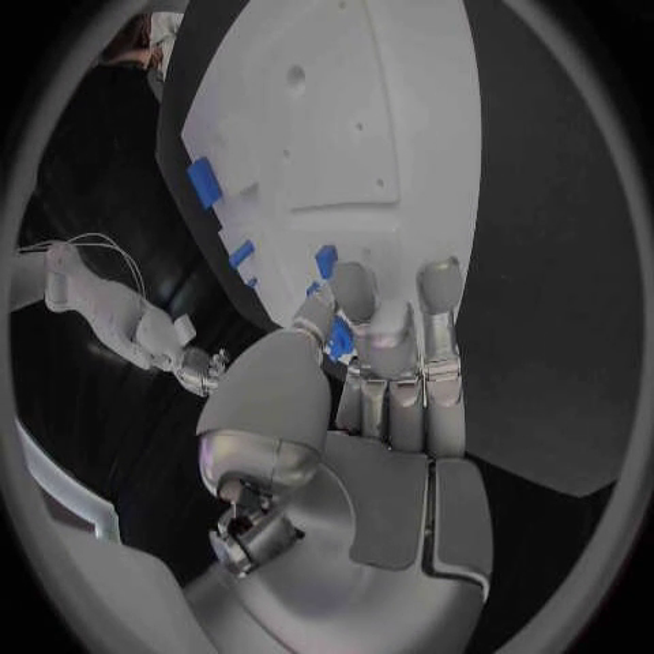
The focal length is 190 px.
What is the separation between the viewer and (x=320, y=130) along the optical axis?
3.99 inches

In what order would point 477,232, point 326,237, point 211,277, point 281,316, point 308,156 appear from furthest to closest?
point 211,277
point 281,316
point 326,237
point 308,156
point 477,232

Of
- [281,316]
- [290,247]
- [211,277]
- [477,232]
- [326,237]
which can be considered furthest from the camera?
[211,277]

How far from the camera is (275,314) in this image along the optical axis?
0.400 m

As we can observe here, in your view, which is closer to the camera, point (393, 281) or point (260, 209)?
point (393, 281)

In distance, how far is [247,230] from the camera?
230 millimetres

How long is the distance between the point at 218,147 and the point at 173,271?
1.065 m

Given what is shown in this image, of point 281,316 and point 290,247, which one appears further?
point 281,316

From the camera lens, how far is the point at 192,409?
0.894 meters

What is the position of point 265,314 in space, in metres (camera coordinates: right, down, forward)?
(-0.175, -0.028, 0.469)

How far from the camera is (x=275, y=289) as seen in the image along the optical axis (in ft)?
0.947

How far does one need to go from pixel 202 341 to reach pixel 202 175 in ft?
4.089

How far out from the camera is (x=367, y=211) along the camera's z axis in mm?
131

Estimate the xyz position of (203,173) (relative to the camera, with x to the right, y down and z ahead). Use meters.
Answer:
(-0.181, -0.175, 0.189)

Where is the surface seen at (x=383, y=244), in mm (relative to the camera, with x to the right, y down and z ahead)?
(40, -51, 132)

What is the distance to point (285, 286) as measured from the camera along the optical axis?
0.278 meters

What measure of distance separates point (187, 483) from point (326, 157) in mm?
1168

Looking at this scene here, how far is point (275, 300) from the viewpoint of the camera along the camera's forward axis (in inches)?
13.70

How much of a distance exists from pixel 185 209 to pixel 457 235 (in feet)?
2.004

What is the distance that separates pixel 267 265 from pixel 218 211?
146 millimetres

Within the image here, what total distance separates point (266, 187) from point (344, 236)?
0.104m

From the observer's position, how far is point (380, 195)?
0.364ft
